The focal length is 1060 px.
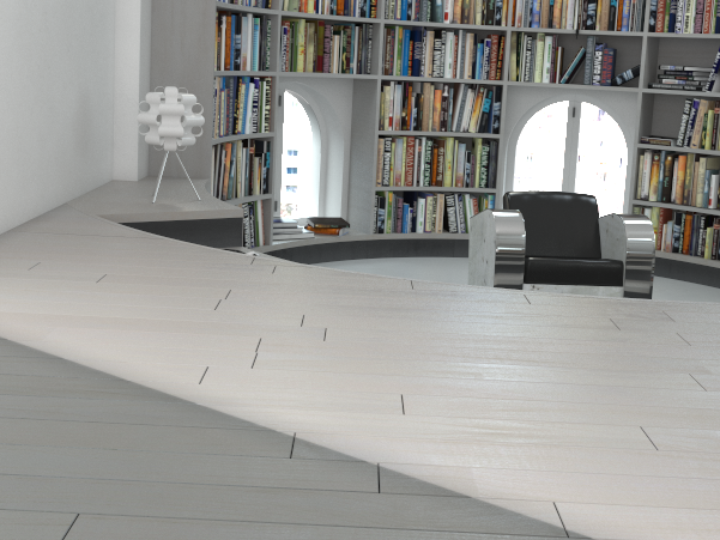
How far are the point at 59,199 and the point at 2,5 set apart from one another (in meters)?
1.07

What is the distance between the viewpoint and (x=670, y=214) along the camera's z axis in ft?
24.5

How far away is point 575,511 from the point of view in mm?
1717

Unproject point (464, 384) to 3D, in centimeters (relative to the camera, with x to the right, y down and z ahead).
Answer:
(23, 25, 235)

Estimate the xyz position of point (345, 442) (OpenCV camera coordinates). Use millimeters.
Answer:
(-26, 315, 1968)

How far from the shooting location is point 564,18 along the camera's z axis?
737 centimetres

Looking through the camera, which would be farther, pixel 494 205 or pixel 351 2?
pixel 494 205

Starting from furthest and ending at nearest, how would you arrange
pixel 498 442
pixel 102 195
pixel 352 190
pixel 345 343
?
pixel 352 190 > pixel 102 195 > pixel 345 343 > pixel 498 442

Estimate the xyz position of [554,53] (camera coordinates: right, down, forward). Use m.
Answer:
(1.37, -1.54, 7.45)

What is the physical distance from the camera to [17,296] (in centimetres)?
294

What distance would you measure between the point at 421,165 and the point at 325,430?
563 cm

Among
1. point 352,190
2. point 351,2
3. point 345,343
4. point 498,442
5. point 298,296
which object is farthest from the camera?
point 352,190

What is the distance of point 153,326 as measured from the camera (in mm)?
2704

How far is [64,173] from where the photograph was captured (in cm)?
464

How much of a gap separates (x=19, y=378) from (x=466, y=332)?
1145 mm

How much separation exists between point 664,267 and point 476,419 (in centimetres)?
552

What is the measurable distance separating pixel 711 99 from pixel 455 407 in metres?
5.60

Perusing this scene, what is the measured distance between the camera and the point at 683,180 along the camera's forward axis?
7.18 m

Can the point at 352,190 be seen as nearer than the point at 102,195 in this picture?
No

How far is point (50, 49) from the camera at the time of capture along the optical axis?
14.2ft

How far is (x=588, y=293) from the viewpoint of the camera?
17.6ft

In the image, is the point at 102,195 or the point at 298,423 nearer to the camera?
the point at 298,423

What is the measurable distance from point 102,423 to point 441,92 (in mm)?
5765
